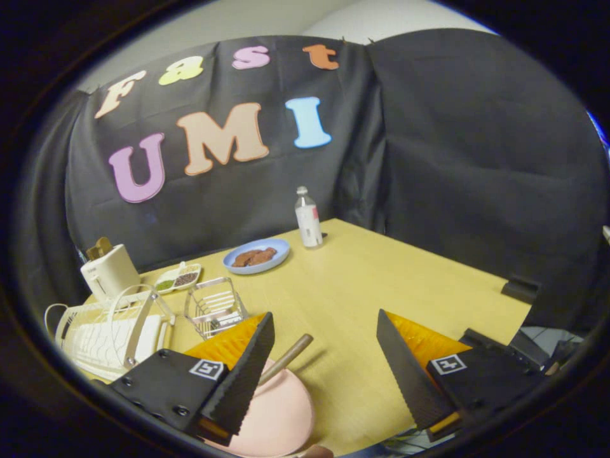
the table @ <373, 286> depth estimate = 379 mm.
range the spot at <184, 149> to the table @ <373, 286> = 918 mm.
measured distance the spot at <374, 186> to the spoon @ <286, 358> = 993 mm.
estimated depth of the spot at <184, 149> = 728 mm.
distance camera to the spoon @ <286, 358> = 195 mm.
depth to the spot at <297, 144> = 896 mm.
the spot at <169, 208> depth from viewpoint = 773 mm.
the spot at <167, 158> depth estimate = 707 mm.
